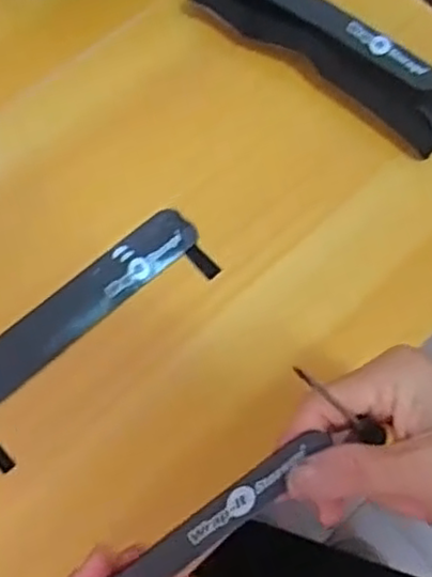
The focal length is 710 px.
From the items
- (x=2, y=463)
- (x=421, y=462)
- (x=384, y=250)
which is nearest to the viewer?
(x=421, y=462)

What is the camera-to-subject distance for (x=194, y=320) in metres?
0.43

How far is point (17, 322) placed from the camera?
42.8 centimetres

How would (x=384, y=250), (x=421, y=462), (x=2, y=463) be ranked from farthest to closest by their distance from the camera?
(x=384, y=250), (x=2, y=463), (x=421, y=462)

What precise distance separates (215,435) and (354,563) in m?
0.19

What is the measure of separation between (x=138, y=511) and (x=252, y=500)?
12.3cm

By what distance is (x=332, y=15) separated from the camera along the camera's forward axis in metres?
0.45

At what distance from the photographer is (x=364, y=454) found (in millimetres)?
285

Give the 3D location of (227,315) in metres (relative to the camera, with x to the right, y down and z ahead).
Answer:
(0.007, 0.016, 0.428)

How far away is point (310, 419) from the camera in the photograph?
29.7 centimetres

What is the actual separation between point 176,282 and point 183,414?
0.260 ft

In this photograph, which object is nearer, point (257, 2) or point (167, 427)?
point (167, 427)

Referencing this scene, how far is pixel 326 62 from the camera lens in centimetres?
46.1

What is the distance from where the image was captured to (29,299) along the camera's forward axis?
43.2 cm

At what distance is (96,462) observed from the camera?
1.308 ft

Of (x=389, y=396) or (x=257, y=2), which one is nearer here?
(x=389, y=396)

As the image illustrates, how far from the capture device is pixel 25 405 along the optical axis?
41.2 cm

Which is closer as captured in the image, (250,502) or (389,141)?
(250,502)

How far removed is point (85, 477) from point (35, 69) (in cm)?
27.6

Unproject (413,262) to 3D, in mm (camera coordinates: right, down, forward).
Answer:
(123, -17, 444)

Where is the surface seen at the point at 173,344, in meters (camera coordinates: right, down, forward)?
(-0.025, 0.033, 0.421)

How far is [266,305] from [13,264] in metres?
0.16

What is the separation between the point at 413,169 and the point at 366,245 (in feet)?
0.20
